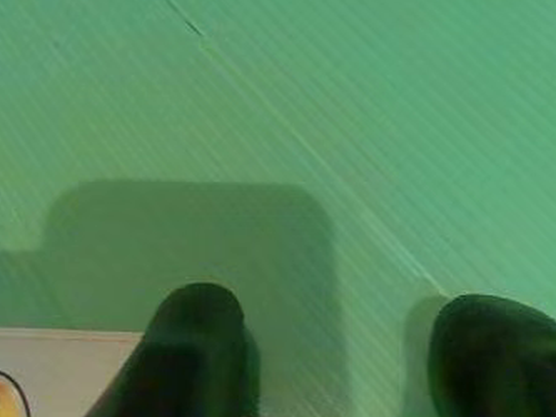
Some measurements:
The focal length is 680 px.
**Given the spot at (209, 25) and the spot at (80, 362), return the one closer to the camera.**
Looking at the spot at (209, 25) and the spot at (80, 362), what sits nearer the lens is the spot at (80, 362).

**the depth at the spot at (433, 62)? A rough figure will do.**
The spot at (433, 62) sits 14 centimetres from the camera.

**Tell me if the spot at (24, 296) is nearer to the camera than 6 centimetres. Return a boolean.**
False

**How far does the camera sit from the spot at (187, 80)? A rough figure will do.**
From where the picture was taken, the spot at (187, 80) is about 14 centimetres away.

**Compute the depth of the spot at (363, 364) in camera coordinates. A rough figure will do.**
The spot at (363, 364) is at a depth of 11 centimetres.

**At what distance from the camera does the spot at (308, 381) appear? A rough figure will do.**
From the lens, the spot at (308, 381) is about 11 centimetres away.

